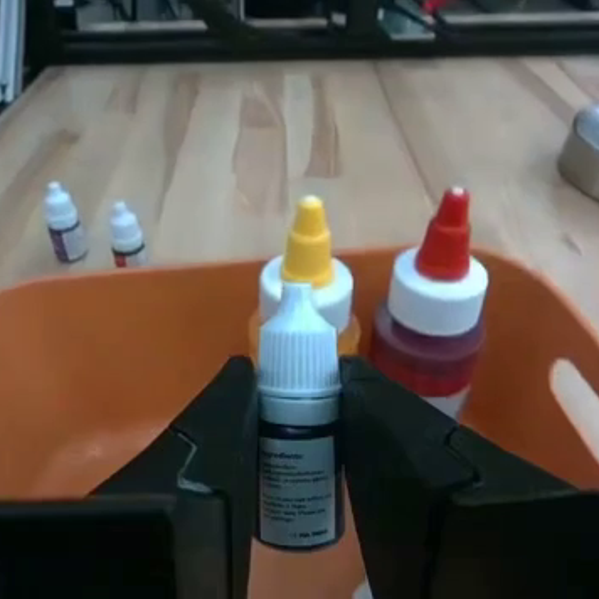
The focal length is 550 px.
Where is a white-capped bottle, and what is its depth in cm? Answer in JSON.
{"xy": [300, 488], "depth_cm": 9.3}
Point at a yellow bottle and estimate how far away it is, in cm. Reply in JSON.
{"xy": [308, 265], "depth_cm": 15.0}
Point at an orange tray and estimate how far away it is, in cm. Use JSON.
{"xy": [31, 399], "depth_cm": 20.5}
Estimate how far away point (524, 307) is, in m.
0.19
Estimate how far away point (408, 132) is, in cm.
46.7
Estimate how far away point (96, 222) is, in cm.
36.7
